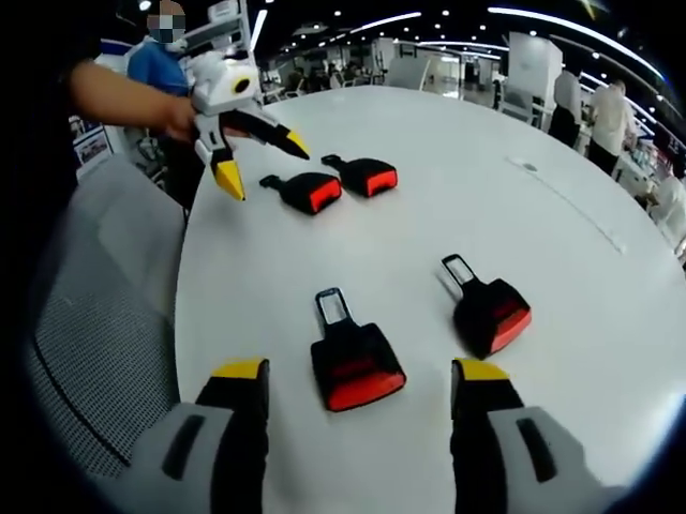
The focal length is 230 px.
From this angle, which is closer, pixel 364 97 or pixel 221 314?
pixel 221 314

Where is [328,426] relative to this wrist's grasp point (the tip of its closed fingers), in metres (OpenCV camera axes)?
(-0.019, 0.045, -0.008)

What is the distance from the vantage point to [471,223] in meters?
0.227

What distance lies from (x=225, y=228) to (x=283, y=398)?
0.230 metres

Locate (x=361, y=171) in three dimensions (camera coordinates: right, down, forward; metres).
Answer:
(0.013, -0.109, 0.259)

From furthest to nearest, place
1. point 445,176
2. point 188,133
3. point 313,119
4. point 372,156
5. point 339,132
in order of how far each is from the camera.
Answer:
1. point 313,119
2. point 339,132
3. point 372,156
4. point 445,176
5. point 188,133

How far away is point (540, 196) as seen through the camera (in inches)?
10.15

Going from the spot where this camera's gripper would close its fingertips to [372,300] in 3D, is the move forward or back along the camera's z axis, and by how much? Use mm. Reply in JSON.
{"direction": "forward", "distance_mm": 53}

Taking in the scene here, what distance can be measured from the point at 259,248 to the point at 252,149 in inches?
15.81

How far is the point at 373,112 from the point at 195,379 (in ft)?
2.516

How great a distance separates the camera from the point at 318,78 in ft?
14.058

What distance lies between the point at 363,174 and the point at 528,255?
0.692ft

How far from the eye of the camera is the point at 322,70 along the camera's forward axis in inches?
164.12

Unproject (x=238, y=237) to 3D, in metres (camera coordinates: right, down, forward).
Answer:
(-0.137, -0.030, 0.251)

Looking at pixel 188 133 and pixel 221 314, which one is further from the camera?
pixel 188 133

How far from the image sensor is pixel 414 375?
136 millimetres

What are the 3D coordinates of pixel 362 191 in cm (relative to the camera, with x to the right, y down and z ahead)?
(1.4, -8.5, 26.1)

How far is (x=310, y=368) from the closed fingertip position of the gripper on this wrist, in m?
0.041

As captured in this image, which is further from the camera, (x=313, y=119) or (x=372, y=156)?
(x=313, y=119)

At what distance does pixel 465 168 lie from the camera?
0.313 meters

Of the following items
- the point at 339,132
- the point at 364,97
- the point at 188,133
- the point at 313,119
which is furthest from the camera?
the point at 364,97

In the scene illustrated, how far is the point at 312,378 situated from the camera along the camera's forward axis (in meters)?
0.141

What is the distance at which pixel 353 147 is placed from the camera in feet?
1.302

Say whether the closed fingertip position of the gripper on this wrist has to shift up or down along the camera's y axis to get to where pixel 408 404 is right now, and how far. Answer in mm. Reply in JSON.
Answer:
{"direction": "down", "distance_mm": 31}

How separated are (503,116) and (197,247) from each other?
3.811ft

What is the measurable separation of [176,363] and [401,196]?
31.1 cm

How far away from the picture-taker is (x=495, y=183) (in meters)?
0.281
